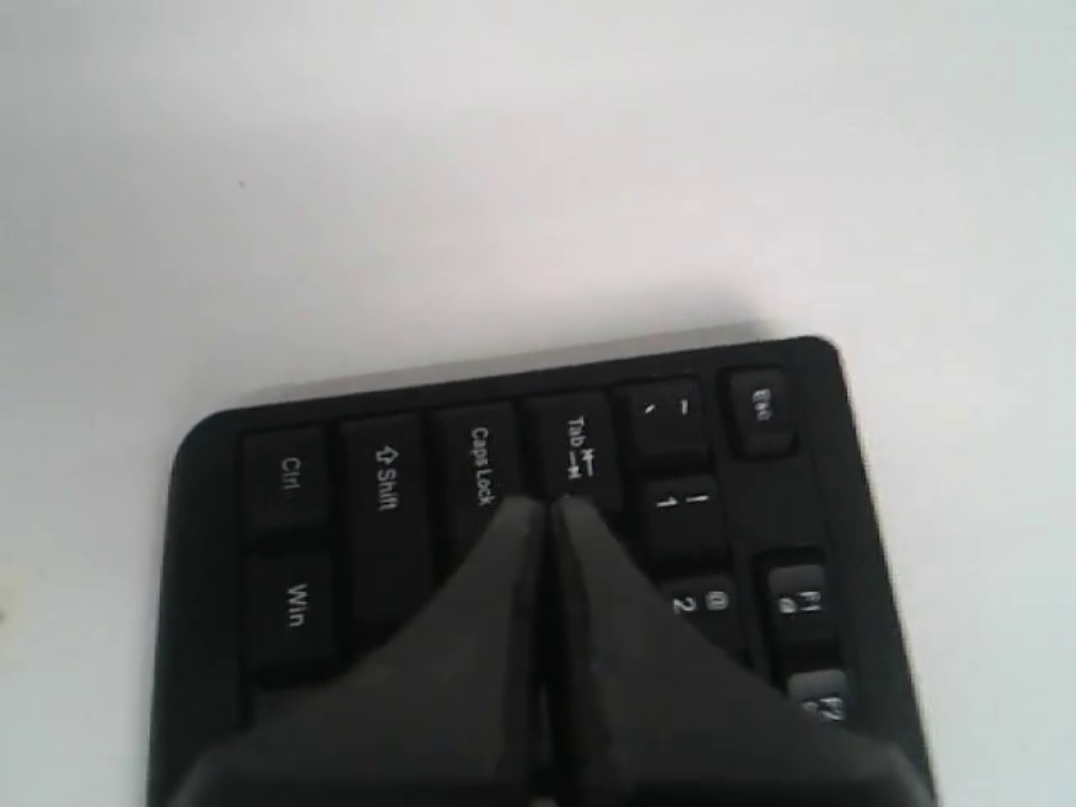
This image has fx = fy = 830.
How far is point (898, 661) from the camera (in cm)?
15.8
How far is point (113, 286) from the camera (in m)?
0.192
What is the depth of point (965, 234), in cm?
20.0
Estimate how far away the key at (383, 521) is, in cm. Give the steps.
Real span ≈ 1.5 cm
Edge pixels: (347, 525), (426, 518)
Span in the image = √((426 − 347)² + (525 − 518)²) = 79 px
Depth = focal length × real span ÷ span in the image = 830 × 1.5 ÷ 79 = 15.8 cm
